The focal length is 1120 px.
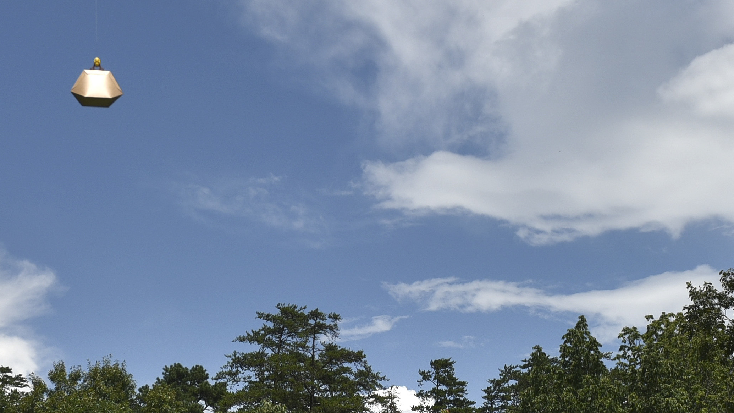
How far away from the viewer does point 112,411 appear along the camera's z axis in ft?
137

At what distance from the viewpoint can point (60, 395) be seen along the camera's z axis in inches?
2036

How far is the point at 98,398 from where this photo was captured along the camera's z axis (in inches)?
1893

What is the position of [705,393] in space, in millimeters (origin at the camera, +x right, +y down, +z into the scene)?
(12068, 6841, 43231)

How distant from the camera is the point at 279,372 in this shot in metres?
76.1

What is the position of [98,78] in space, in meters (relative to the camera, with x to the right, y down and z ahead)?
(-3.10, -1.48, 12.73)

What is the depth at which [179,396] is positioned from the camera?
59062 mm

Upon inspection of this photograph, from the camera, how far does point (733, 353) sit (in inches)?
1719

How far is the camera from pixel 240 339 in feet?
258

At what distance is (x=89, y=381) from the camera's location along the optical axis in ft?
191

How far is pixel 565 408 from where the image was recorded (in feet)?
141
